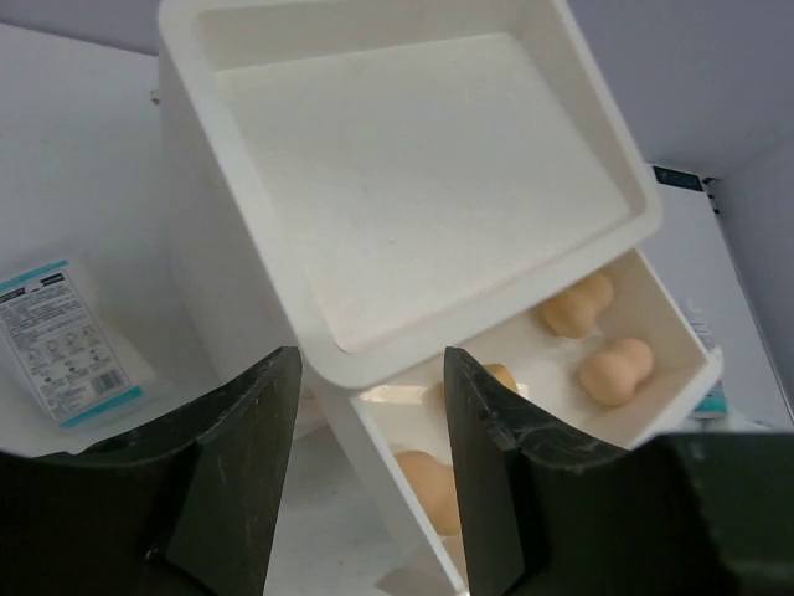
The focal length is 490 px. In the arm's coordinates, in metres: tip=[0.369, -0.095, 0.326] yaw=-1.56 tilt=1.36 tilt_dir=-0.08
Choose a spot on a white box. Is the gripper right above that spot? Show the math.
White box: pixel (395, 173)
Spot straight below the gripper: (314, 408)
Error right in the picture ≈ 0.032 m
Error up in the picture ≈ 0.130 m
Picture right, in the arm's axes = (cos(yaw), sin(yaw)) = (cos(-1.56), sin(-1.56)) = (0.011, -1.000)
Picture up, in the arm's axes = (-sin(yaw), cos(yaw)) = (1.000, 0.011)
Move = error right * picture right + error up * picture up = 0.032 * (0.011, -1.000) + 0.130 * (1.000, 0.011) = (0.130, -0.031) m
Target = tip + move = (0.369, -0.095) + (0.130, -0.031) = (0.499, -0.126) m
Length of the move = sqrt(0.130^2 + (-0.031)^2) = 0.134 m
Lined up (within 0.02 m)? 0.134 >= 0.02, so no
